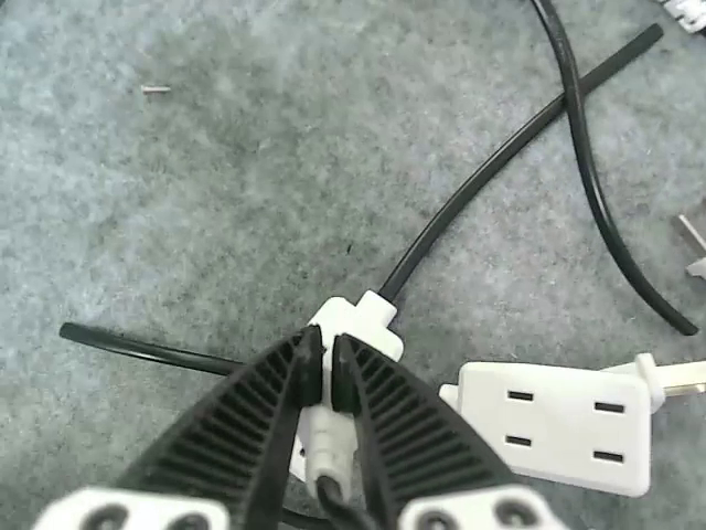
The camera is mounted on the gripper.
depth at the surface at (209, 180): 18.2 cm
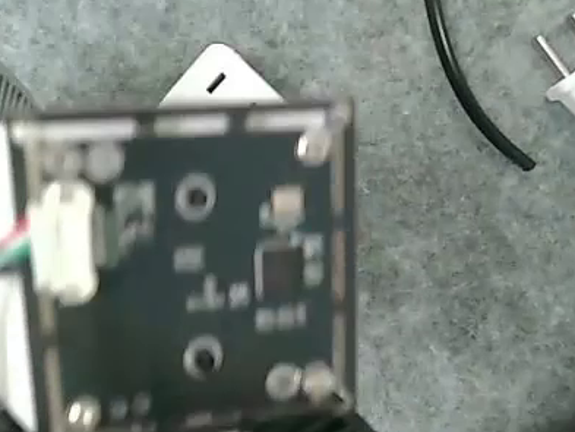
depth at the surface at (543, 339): 23.7 cm
